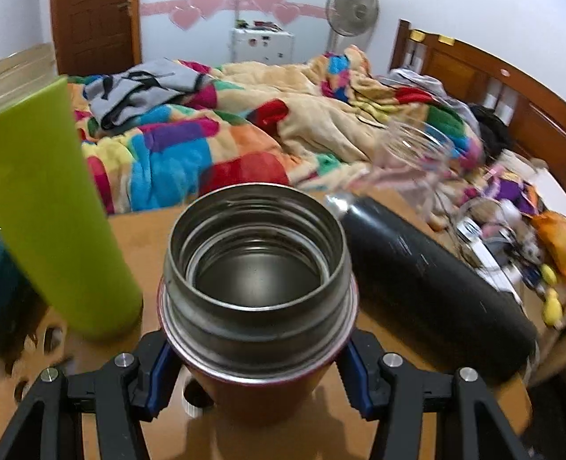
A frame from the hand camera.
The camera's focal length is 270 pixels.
Is the surface at x=239, y=225 at a shallower depth than the surface at x=127, y=344? True or false?
Answer:
true
How far back from the lens is the surface at x=393, y=53? Reply in plain English.
Answer:
It's about 132.0 cm away.
What's the distance to the surface at x=388, y=282 from the camera position? Reply in plain English.
Answer:
About 18.1 cm.
The surface at x=310, y=124 is how far from the camera? Reply in plain English.
Answer:
Depth: 53.9 cm.
